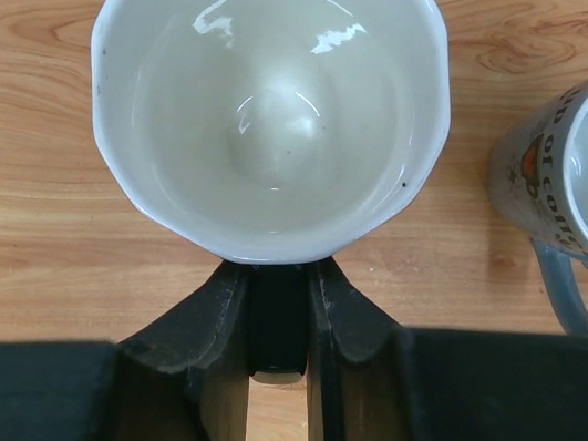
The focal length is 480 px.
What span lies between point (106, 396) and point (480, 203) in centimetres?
21.7

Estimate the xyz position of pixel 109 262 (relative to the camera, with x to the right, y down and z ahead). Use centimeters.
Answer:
(-9.1, 2.0, 23.1)

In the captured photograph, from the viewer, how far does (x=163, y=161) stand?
114 millimetres

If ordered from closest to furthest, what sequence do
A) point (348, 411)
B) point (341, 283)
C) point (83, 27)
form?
point (348, 411) < point (341, 283) < point (83, 27)

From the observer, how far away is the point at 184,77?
120mm

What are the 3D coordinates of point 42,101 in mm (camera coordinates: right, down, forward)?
(-125, -59, 228)

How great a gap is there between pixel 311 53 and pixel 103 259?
0.161 meters

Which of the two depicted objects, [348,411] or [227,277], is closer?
[348,411]

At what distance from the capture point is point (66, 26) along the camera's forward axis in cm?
22.6

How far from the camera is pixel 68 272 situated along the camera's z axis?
0.760 feet

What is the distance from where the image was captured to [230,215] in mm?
116

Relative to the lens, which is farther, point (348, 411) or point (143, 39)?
point (143, 39)

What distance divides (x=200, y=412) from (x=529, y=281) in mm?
205

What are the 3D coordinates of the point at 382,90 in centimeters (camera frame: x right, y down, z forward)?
(2.2, -3.2, 11.6)

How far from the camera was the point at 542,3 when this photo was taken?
22.5 cm

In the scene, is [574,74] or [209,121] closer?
[209,121]

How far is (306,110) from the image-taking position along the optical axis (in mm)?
124

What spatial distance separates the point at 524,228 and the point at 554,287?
28 millimetres

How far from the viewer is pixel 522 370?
0.034 metres

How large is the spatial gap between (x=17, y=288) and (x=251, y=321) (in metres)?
0.172

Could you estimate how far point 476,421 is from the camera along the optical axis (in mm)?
35

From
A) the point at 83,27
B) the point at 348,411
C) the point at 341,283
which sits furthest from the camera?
the point at 83,27

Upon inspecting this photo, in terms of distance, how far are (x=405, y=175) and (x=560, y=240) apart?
82mm
